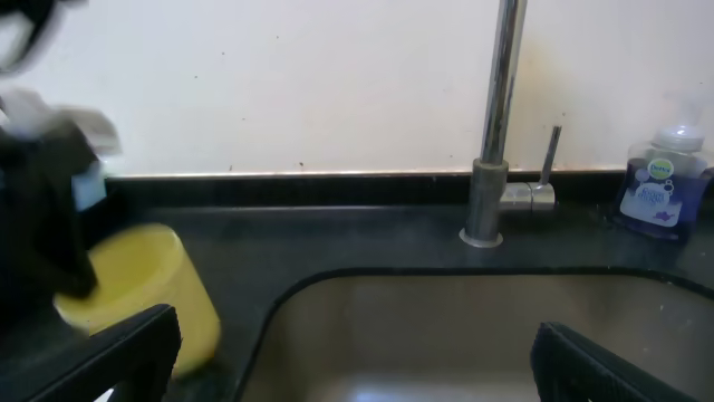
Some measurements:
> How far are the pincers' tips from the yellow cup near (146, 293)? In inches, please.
6.6
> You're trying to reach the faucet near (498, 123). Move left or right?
right
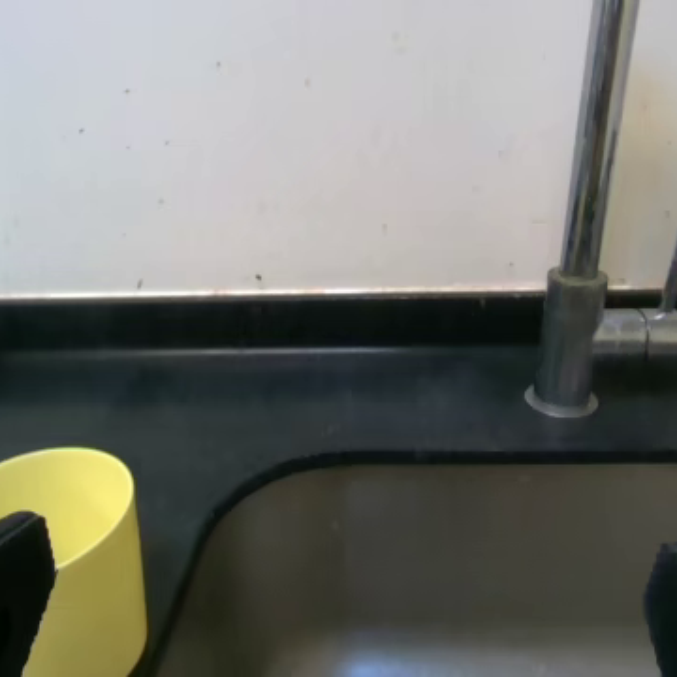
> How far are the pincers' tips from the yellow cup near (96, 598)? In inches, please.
6.5
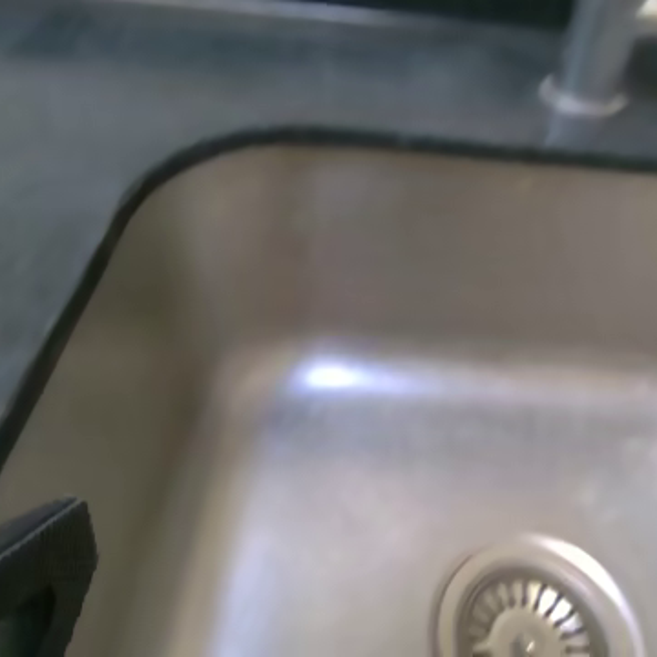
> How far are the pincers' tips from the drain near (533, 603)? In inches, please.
11.4
